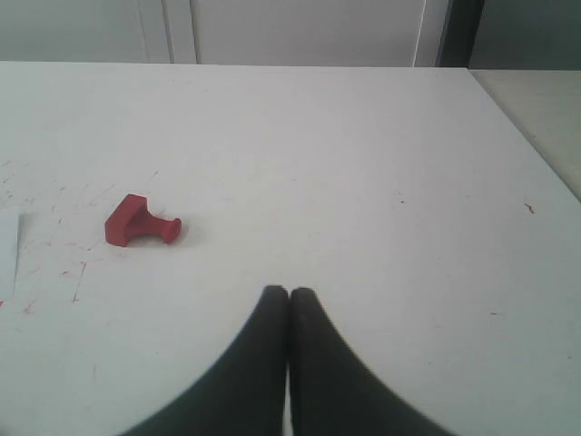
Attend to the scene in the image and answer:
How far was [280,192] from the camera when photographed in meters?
0.425

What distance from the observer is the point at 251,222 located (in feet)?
1.277

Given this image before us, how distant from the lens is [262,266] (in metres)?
0.347

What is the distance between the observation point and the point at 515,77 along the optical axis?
2.115 ft

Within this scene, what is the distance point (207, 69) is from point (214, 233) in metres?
0.375

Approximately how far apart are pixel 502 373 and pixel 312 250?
155mm

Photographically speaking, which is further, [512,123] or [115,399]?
[512,123]

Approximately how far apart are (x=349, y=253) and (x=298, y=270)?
0.147 ft

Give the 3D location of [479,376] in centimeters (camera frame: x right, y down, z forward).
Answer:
(11.5, 10.7, 27.4)

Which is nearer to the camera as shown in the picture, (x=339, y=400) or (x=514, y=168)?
(x=339, y=400)

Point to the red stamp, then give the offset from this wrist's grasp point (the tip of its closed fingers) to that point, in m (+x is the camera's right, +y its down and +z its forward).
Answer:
[138,222], offset (-0.125, -0.014, 0.246)

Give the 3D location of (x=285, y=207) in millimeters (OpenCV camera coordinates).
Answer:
(-4, 7, 406)

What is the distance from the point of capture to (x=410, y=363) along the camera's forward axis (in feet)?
0.921

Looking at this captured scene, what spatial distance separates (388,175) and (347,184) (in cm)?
4.5

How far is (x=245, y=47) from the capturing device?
0.888 m

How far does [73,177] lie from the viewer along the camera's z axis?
442 mm

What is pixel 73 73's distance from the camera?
2.173 feet

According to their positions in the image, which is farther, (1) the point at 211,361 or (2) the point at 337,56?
(2) the point at 337,56
